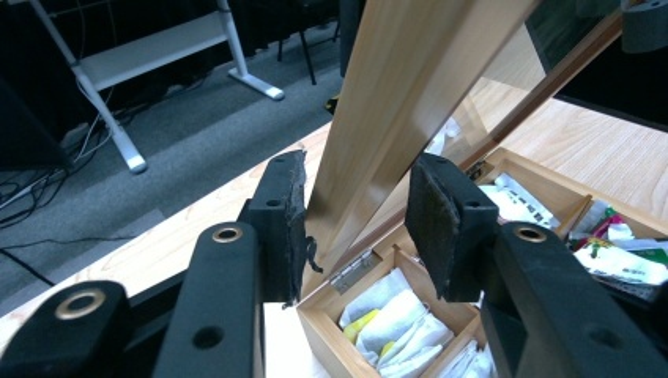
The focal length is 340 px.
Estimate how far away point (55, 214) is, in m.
1.372
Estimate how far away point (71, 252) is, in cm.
122.6
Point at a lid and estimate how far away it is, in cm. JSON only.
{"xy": [413, 87], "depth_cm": 5.6}
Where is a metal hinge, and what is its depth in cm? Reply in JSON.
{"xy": [364, 263], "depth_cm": 23.5}
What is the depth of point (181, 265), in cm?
33.8
